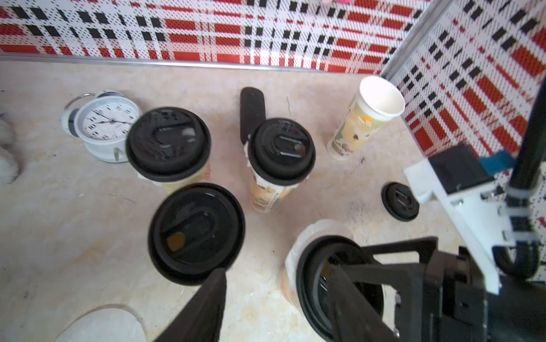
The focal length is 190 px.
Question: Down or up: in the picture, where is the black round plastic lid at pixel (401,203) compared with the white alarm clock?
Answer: down

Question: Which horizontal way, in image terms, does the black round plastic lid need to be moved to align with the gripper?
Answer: left

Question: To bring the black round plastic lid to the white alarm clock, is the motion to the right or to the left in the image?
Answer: left

